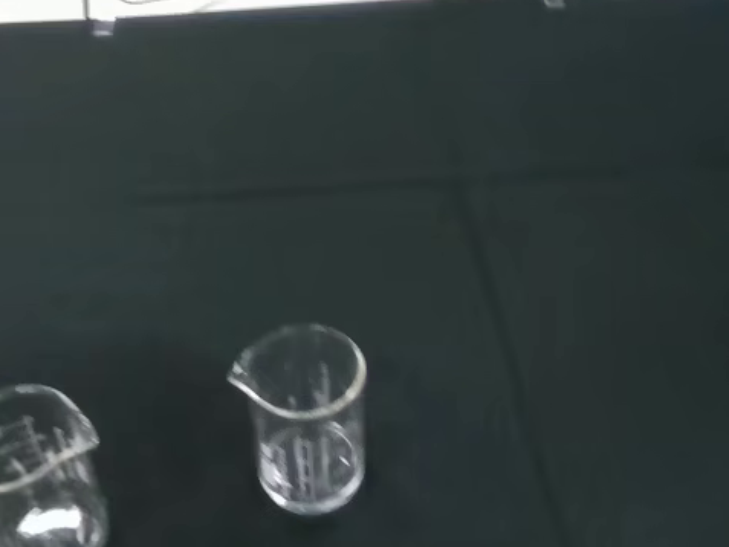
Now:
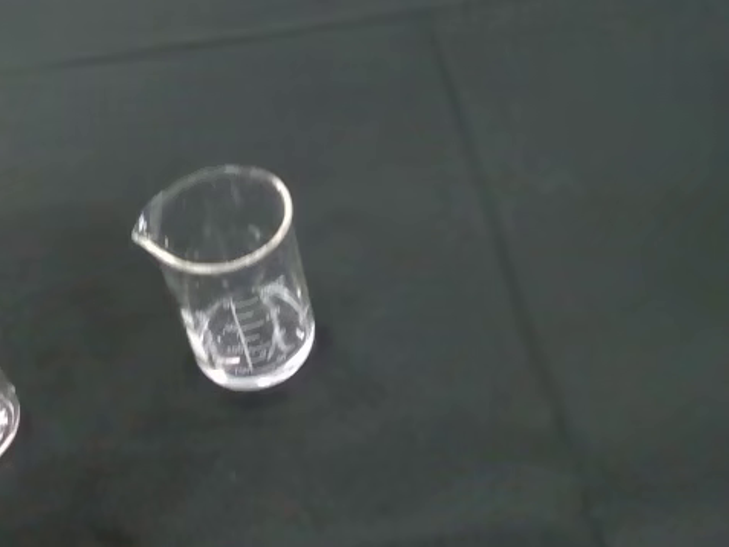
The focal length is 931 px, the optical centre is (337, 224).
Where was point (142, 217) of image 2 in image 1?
[236, 363]
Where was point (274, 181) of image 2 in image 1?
[349, 342]
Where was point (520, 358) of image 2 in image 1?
[540, 504]
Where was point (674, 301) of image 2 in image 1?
[670, 463]
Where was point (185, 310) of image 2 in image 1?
[263, 443]
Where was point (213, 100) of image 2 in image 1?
[272, 244]
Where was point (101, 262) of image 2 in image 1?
[177, 387]
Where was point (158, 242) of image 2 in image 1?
[250, 386]
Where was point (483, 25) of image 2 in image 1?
[508, 195]
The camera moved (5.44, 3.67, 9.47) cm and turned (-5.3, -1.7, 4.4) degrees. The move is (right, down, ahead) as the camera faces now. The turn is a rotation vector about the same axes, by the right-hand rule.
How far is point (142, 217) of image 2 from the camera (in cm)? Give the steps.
Match in image 1: (236, 363)
Lens distortion: small
Without the rotation = (236, 363) rotated by (5.3, 1.7, -4.4) degrees = (272, 282)
Shift in x = 272 - 142 = 130 px
Pixels from centre = 272 - 337 = -65 px
Depth = (focal length * move right - pixels from centre * move ahead) / shift = (931 * 5.44 - (-65) * 9.47) / 130 = (5064.64 - (-615.55)) / 130 = 5680.19 / 130 = 43.7 cm
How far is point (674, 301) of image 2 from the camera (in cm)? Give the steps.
Match in image 1: (670, 463)
Lens distortion: small
Without the rotation = (670, 463) rotated by (5.3, 1.7, -4.4) degrees = (709, 348)
Shift in y = 348 - 301 = 47 px
Pixels from centre = 348 - 224 = 124 px
Depth = (focal length * move down - pixels from centre * move ahead) / shift = (931 * 3.67 - 124 * 9.47) / 47 = (3416.77 - 1174.28) / 47 = 2242.49 / 47 = 47.7 cm
